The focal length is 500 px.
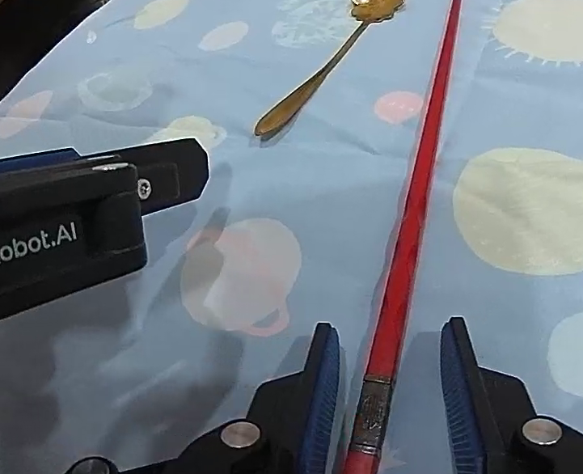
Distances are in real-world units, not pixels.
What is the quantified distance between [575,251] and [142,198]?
12.1cm

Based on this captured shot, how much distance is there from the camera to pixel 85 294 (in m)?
0.175

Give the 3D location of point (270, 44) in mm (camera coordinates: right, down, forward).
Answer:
(-13, -97, 243)

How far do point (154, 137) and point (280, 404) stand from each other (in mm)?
163

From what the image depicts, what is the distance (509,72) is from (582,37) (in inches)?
1.75

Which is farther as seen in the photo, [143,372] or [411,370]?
[143,372]

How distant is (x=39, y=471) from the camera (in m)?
0.136

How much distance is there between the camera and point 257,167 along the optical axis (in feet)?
0.614

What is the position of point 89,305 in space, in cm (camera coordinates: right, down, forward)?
(-7.4, 2.5, 17.1)

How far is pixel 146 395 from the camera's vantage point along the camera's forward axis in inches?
5.61

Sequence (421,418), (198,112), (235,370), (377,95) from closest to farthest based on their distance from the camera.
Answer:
(421,418) < (235,370) < (377,95) < (198,112)

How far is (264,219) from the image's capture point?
0.558 ft

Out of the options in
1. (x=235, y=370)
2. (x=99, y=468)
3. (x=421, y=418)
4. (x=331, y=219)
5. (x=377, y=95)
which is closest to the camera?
(x=99, y=468)

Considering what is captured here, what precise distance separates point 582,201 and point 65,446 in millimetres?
180

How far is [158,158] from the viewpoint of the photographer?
13.6 cm

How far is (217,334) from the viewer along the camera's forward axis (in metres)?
0.148

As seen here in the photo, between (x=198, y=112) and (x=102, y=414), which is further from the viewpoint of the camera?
(x=198, y=112)

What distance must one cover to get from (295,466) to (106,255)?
49 mm

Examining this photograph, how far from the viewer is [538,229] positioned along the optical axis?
0.440 ft

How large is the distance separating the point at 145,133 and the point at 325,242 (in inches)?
4.60

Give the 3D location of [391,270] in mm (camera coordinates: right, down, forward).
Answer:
(28, 10, 139)

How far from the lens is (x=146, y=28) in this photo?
30.7 cm

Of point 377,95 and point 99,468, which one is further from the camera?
point 377,95
